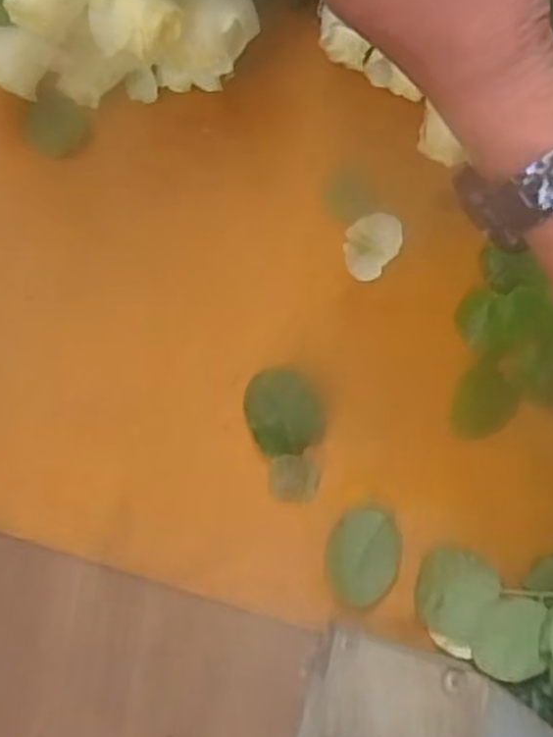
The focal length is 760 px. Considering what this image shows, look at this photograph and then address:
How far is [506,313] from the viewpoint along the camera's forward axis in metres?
0.460

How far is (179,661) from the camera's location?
0.433m

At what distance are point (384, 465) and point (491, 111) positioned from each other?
23.2 centimetres

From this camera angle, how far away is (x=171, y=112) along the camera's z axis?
44.3 centimetres

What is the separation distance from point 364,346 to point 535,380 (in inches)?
3.87

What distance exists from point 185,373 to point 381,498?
128mm

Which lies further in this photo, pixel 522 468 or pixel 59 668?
pixel 522 468

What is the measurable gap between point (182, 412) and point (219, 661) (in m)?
0.128

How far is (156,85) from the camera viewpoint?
0.437 meters

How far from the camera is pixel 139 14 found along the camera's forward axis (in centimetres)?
34.3

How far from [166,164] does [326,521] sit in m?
0.223

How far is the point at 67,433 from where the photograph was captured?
42.4 cm

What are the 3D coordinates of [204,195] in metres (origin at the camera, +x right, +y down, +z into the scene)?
(-0.043, -0.104, 0.448)

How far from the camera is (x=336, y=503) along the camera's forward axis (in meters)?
0.447

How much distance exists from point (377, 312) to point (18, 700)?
0.281 m

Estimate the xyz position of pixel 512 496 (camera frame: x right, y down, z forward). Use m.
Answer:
(0.128, 0.066, 0.463)

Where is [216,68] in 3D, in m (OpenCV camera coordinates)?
(-0.032, -0.163, 0.392)

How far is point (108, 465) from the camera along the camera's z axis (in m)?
0.426

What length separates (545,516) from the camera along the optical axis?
0.462m
